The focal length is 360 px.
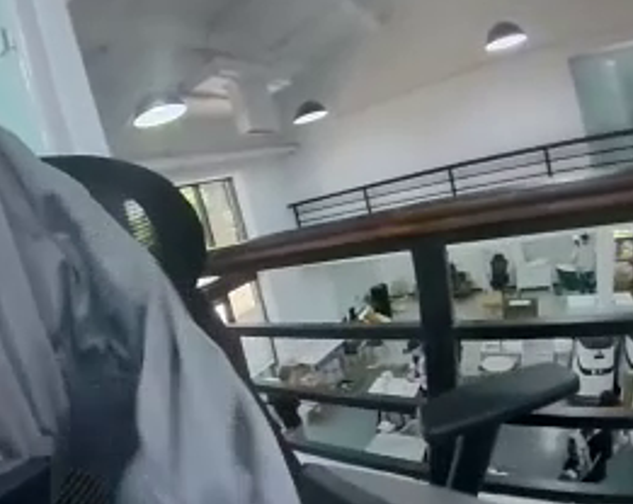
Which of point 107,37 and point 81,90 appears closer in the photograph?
point 81,90

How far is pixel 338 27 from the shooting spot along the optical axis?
5011mm

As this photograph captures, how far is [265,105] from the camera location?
13.264 feet

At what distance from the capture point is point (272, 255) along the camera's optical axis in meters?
0.86

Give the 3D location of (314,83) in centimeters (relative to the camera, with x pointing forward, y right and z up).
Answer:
(615.8, 7.0, 284.9)

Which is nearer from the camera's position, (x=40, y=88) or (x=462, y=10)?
(x=40, y=88)

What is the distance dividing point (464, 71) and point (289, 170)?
3.33 meters

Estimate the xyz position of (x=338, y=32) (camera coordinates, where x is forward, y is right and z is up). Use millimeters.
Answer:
(5112, 468, 3140)

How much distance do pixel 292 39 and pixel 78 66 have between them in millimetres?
4636

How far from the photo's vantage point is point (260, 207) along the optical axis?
645.2cm

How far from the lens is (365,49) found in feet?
18.51

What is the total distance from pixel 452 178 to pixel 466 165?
0.944 feet

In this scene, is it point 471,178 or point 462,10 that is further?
point 471,178

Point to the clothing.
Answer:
[54, 304]

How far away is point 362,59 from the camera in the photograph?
5.72 meters

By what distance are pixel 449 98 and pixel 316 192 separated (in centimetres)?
271.1

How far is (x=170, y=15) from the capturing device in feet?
10.41

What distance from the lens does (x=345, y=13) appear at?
4.71 m
